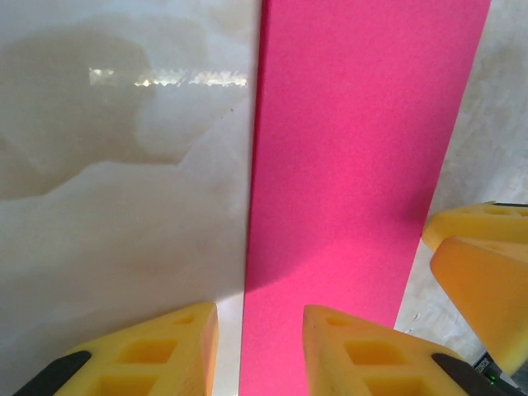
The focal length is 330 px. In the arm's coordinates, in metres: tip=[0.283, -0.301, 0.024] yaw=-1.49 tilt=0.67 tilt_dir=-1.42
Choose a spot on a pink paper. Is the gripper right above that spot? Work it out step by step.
Pink paper: pixel (364, 77)
Where the gripper would land: (242, 302)
Offset right in the picture ~ 0.043 m
Offset up in the picture ~ 0.064 m
Picture right, in the arm's axes = (cos(yaw), sin(yaw)) = (cos(-1.49), sin(-1.49)) = (0.081, -0.997)
Picture up, in the arm's axes = (-sin(yaw), cos(yaw)) = (0.997, 0.081)
Move = offset right * picture right + offset up * picture up = 0.043 * (0.081, -0.997) + 0.064 * (0.997, 0.081) = (0.067, -0.038) m
Target = tip + move = (0.283, -0.301) + (0.067, -0.038) = (0.350, -0.339) m
Distance to move = sqrt(0.067**2 + (-0.038)**2) = 0.077 m
Lined up (within 0.02 m)? 0.077 >= 0.02, so no
